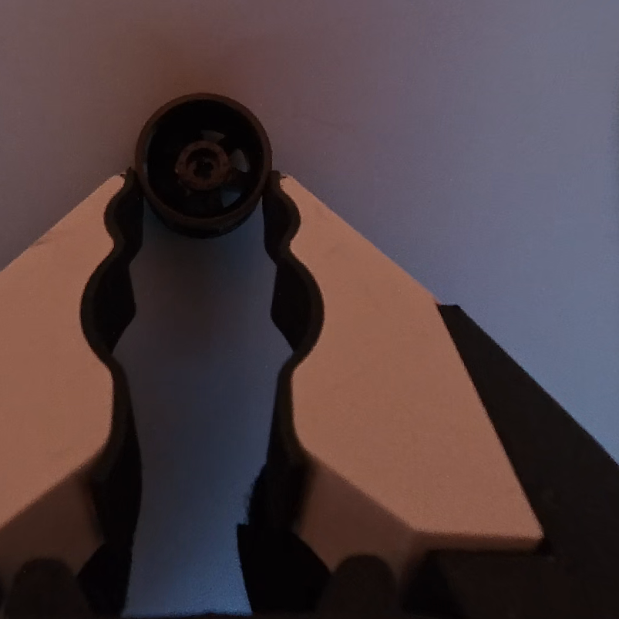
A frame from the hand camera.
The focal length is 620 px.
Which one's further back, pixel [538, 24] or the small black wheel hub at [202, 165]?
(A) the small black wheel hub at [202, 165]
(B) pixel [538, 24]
B

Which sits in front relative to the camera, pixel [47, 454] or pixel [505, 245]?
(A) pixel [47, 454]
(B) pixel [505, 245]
A

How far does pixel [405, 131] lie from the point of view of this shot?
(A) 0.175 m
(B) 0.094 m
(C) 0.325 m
A

